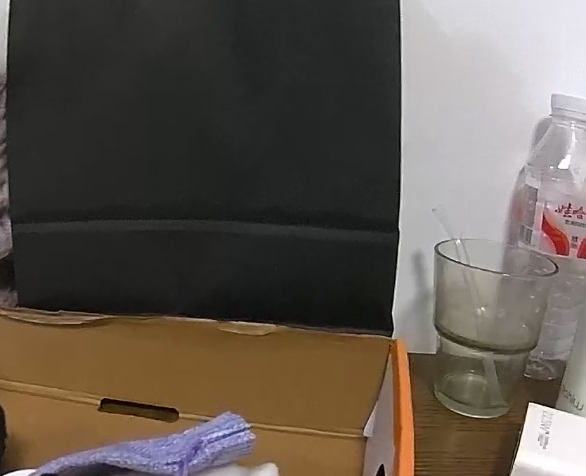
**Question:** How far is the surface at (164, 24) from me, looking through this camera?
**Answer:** 29.9 centimeters.

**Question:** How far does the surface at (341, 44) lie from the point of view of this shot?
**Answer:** 28.0 centimeters.

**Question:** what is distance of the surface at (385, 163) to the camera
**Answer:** 28.9 centimeters.

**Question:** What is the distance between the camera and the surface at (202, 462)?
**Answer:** 18.6 centimeters.

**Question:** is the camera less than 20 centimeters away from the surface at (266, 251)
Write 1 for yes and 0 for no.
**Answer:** 0

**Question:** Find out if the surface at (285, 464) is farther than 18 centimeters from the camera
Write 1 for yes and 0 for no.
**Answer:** 1

